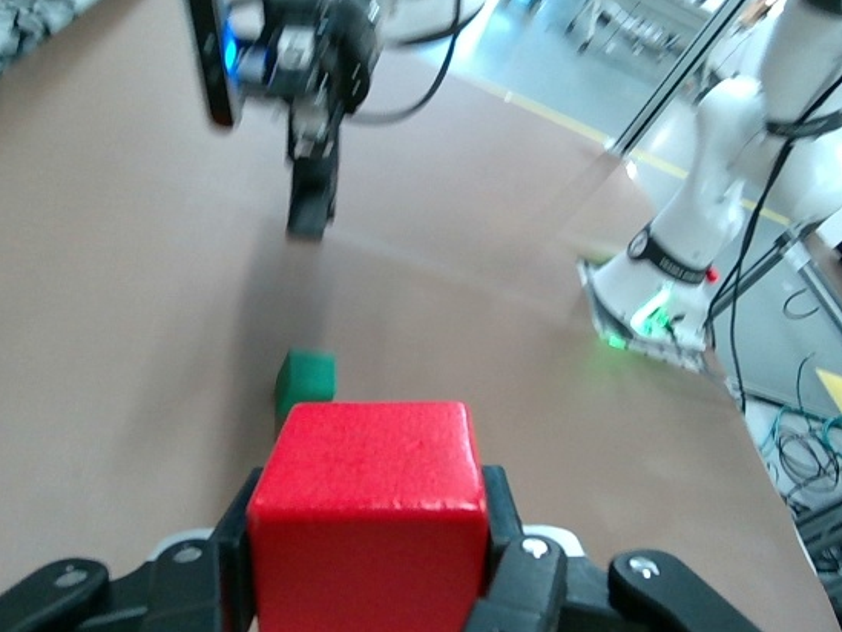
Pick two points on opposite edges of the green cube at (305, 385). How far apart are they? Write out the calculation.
Actual span ≈ 6.4 cm
Edges: (276, 385), (335, 385)
Span in the image = 335 − 276 = 59 px
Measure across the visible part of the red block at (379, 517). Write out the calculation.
Actual span ≈ 4.8 cm
Edges: (247, 517), (486, 517)
Span in the image = 486 − 247 = 239 px
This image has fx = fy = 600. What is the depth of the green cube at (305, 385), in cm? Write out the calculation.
Depth = focal length × actual span / span in the image = 600 × 6.4 / 59 = 65.1 cm
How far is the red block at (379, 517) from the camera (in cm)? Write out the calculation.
Depth = focal length × actual span / span in the image = 600 × 4.8 / 239 = 12.1 cm
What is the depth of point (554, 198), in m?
1.28
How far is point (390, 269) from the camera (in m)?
0.87
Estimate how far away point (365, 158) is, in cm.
106.0
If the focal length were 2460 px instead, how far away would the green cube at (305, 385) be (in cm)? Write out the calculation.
Depth = focal length × actual span / span in the image = 2460 × 6.4 / 59 = 266.8 cm
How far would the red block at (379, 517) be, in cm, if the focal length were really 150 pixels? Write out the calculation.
Depth = focal length × actual span / span in the image = 150 × 4.8 / 239 = 3.0 cm
